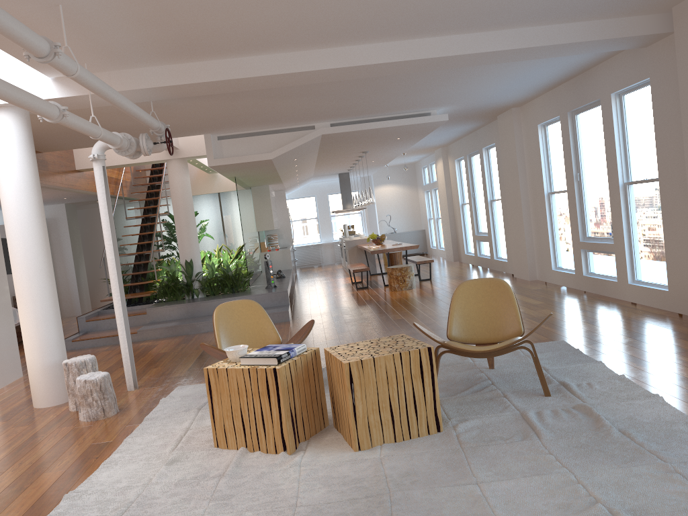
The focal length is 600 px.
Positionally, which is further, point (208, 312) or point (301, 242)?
point (301, 242)

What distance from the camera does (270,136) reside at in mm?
8381

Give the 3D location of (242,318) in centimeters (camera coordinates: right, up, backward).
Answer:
(-87, -51, -508)

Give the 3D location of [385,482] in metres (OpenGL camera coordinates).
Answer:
(0.20, -1.10, -2.93)

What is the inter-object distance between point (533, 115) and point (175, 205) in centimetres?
560

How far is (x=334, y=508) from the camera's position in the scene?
8.97 feet

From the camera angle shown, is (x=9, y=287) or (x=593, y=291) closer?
(x=593, y=291)

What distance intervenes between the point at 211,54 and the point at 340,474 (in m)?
3.50

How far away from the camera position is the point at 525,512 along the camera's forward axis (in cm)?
250

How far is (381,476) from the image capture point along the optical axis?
9.86 ft

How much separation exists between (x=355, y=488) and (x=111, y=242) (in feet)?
11.4

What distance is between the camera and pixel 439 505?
2.65 meters

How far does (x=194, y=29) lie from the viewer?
428 cm

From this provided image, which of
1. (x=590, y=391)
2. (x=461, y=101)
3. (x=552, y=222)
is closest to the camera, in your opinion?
(x=590, y=391)

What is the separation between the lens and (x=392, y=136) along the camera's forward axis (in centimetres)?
946

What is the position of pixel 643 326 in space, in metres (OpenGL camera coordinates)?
(2.76, -0.63, -5.49)

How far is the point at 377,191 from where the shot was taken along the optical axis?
1780cm

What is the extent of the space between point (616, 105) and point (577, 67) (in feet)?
2.05

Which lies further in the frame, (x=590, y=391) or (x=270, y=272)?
(x=270, y=272)

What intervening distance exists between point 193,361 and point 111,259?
160 cm

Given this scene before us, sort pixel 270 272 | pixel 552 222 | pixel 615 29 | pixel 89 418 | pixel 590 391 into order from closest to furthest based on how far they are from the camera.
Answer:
pixel 590 391 < pixel 89 418 < pixel 615 29 < pixel 552 222 < pixel 270 272

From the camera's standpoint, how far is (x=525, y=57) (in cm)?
564

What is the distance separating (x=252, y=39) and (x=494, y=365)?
3180mm
